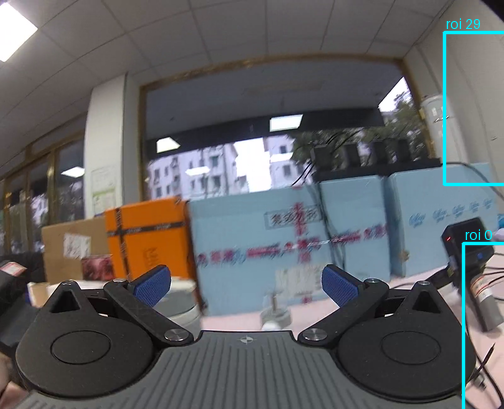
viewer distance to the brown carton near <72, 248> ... 0.62 metres
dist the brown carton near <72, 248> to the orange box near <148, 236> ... 0.36 metres
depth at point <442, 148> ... 1.49 metres
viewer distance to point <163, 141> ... 3.97 metres
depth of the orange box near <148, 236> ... 0.53 metres
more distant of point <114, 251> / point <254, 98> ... Point <254, 98>
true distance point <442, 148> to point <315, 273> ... 2.00 metres
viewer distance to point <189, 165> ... 3.95 metres
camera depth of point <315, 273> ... 0.53 metres
